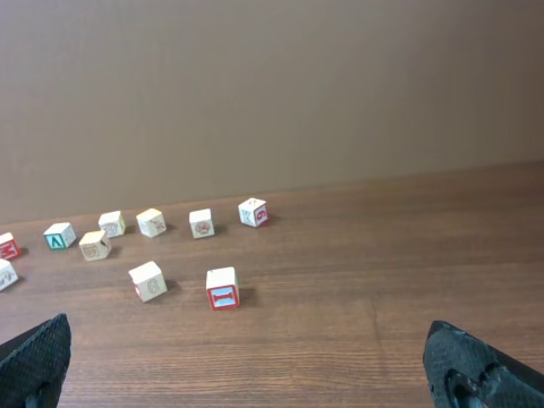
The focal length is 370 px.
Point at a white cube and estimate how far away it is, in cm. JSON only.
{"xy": [146, 275], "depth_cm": 40.9}
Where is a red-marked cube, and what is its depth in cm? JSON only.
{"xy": [3, 244], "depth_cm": 55.2}
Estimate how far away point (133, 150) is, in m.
0.62
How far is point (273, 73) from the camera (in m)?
0.56
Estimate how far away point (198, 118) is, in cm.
59.4
